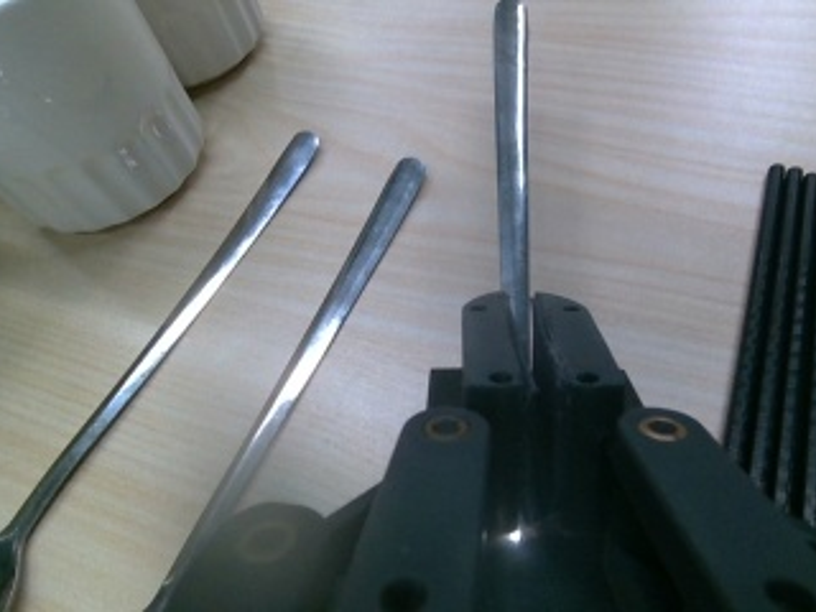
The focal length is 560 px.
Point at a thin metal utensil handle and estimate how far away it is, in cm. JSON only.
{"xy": [297, 159], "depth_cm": 18.1}
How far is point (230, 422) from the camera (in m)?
0.139
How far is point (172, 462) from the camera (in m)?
0.134
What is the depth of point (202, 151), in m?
0.189
